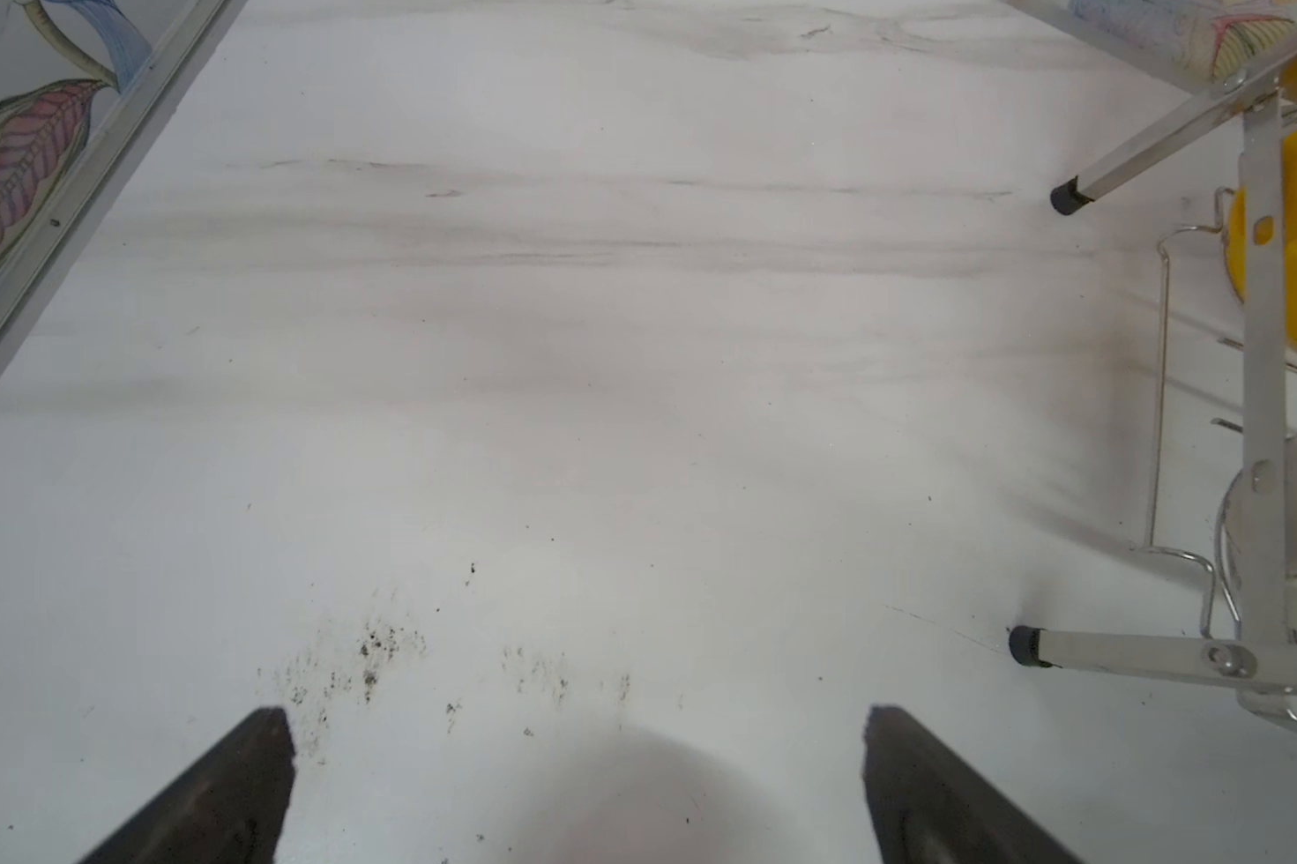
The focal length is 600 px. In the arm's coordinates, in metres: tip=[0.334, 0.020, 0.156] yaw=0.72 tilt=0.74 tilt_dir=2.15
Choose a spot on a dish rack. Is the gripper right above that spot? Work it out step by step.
Dish rack: pixel (1285, 677)
Going straight down, the gripper lands at: (524, 649)
Offset right in the image ~ 0.221 m
Offset up in the image ~ -0.003 m
Image right, in the arm's axes = (cos(yaw), sin(yaw)) = (cos(0.72), sin(0.72)) = (0.752, 0.659)
Image up, in the arm's axes = (-sin(yaw), cos(yaw)) = (-0.659, 0.752)
Move = offset right * image right + offset up * image up = 0.221 * (0.752, 0.659) + (-0.003) * (-0.659, 0.752) = (0.168, 0.143) m
Goal = tip + move = (0.334, 0.020) + (0.168, 0.143) = (0.502, 0.163) m
Length of the move = sqrt(0.168**2 + 0.143**2) = 0.221 m
Lined up (within 0.02 m)? 0.221 >= 0.02, so no
